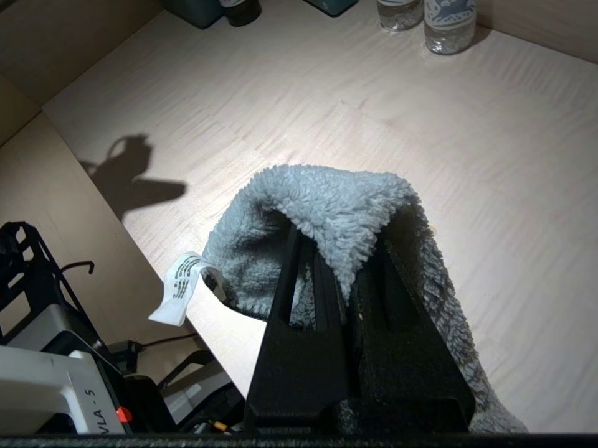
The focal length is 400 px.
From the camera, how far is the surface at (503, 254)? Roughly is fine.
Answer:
around 0.39 metres
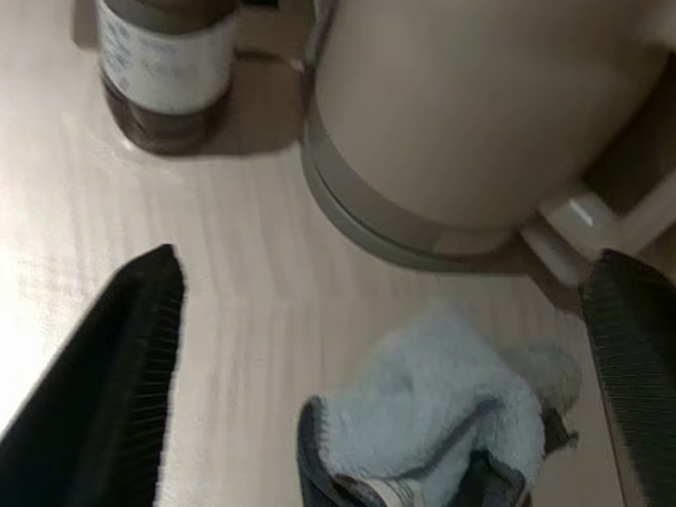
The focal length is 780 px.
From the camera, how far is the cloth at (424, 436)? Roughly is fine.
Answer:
around 0.29 metres
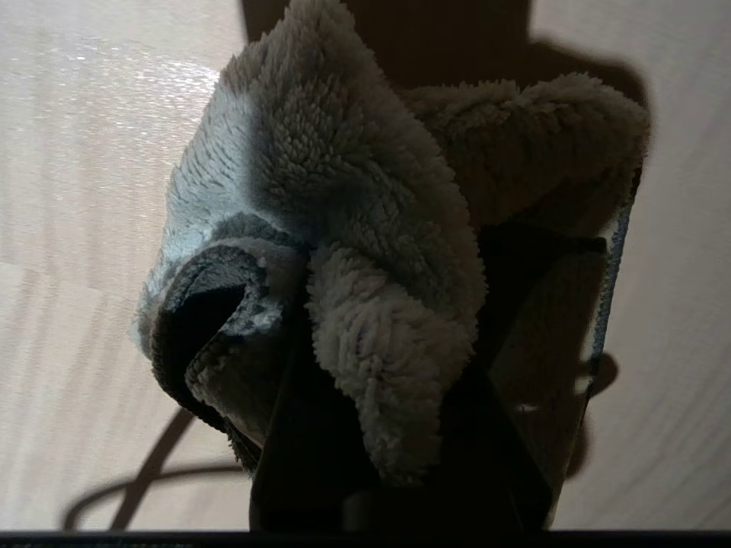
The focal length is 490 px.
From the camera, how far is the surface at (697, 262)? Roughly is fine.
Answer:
around 0.16 metres
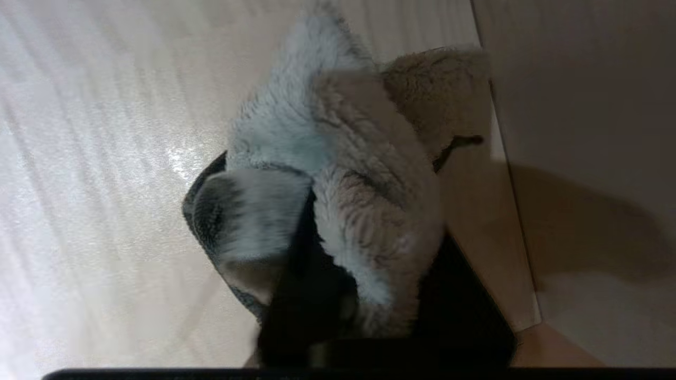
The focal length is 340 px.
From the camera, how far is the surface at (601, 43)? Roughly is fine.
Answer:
around 0.11 metres
